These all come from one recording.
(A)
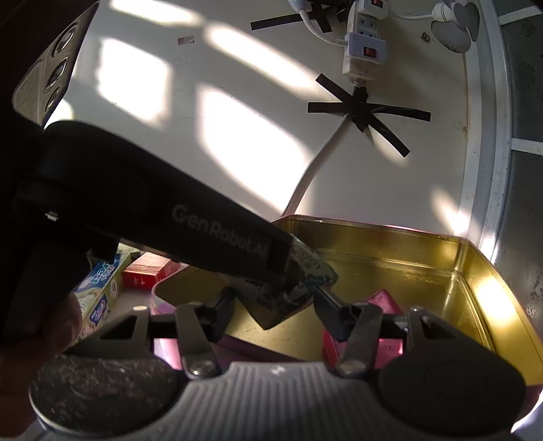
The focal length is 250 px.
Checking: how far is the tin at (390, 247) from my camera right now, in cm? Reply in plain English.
From the lens, the tin at (390, 247) is about 36.4 cm away.
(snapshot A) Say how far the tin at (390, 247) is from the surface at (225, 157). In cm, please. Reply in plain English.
From the tin at (390, 247) to the surface at (225, 157) it is 30.3 cm.
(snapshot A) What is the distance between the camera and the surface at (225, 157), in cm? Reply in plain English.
The estimated depth of the surface at (225, 157) from the camera is 40.4 cm.
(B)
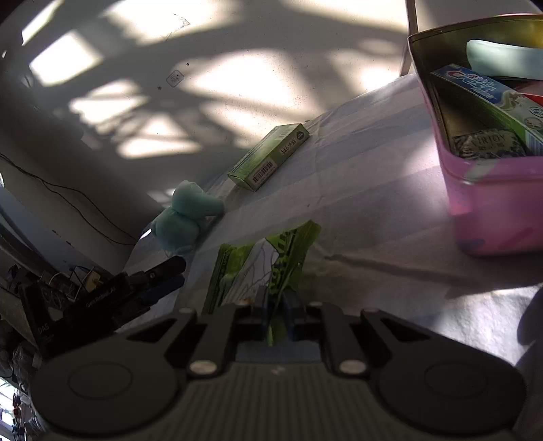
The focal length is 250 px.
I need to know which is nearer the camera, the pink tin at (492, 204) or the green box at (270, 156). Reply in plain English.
Of the pink tin at (492, 204) and the green box at (270, 156), the camera is closer to the pink tin.
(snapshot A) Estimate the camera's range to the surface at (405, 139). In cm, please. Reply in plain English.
The surface at (405, 139) sits 38.9 cm from the camera.
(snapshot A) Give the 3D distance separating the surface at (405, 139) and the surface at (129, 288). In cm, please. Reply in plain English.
In the real scene, the surface at (405, 139) and the surface at (129, 288) are separated by 49.9 cm, point to point.
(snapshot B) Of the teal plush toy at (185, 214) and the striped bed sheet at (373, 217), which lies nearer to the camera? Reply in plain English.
Of the striped bed sheet at (373, 217) and the teal plush toy at (185, 214), the one nearer the lens is the striped bed sheet.
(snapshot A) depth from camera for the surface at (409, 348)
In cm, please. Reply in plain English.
The surface at (409, 348) is at a depth of 6.1 cm.
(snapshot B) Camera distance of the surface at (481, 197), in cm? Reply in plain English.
The surface at (481, 197) has a depth from the camera of 8.4 cm.
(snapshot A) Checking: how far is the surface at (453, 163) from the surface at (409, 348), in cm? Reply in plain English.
Going straight from the surface at (453, 163) to the surface at (409, 348) covers 49.1 cm.
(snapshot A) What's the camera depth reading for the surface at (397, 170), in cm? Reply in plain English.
The depth at the surface at (397, 170) is 40.8 cm.
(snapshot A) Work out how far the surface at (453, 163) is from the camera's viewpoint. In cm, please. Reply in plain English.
Along the camera's viewing axis, the surface at (453, 163) is 39.9 cm out.
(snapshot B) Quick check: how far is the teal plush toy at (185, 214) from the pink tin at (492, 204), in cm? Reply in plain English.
The segment joining the teal plush toy at (185, 214) and the pink tin at (492, 204) has a length of 34.9 cm.
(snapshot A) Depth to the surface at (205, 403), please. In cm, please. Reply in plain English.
The surface at (205, 403) is at a depth of 4.3 cm.
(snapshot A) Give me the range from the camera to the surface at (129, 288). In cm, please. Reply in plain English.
The distance between the lens and the surface at (129, 288) is 28.7 cm.
